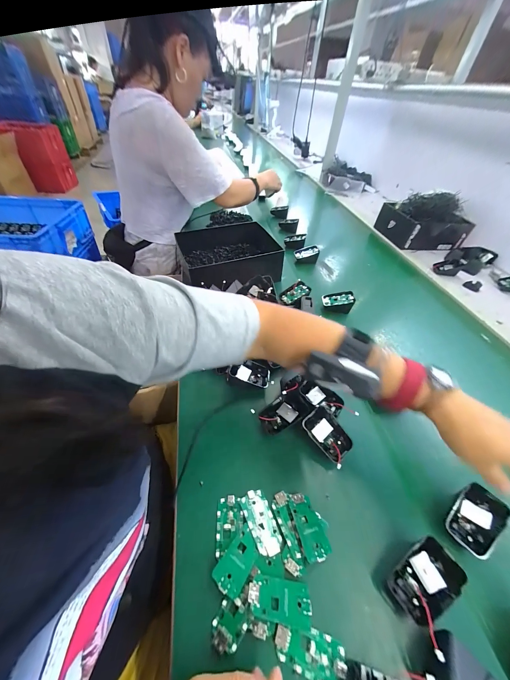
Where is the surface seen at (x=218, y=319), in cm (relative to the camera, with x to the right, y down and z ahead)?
(-3.5, -2.0, 23.0)

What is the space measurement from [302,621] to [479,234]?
3.602ft

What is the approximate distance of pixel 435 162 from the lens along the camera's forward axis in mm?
1117

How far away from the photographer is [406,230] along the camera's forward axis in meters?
0.801

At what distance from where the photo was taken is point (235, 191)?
0.760m

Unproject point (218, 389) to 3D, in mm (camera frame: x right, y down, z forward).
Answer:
(-63, 86, 417)

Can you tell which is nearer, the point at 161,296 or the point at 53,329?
the point at 53,329

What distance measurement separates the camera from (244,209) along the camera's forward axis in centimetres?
94.5

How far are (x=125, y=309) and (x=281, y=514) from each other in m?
0.290

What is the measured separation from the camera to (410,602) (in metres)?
0.237

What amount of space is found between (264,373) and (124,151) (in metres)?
0.836

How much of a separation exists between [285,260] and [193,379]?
451 mm

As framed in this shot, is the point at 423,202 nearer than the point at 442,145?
Yes

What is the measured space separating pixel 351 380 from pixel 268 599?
0.232 metres

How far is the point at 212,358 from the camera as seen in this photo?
0.791ft

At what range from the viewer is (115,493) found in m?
0.180

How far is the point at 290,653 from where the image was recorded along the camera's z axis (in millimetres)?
221

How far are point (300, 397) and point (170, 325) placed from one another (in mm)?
229

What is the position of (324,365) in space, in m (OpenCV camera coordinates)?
(0.068, 0.025, 0.234)

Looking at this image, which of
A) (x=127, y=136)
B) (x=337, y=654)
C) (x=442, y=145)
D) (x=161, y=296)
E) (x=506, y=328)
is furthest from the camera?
(x=442, y=145)

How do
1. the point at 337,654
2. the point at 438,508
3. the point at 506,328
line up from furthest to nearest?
the point at 506,328
the point at 438,508
the point at 337,654

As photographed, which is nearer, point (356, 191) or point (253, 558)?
point (253, 558)

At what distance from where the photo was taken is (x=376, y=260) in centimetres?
95.9
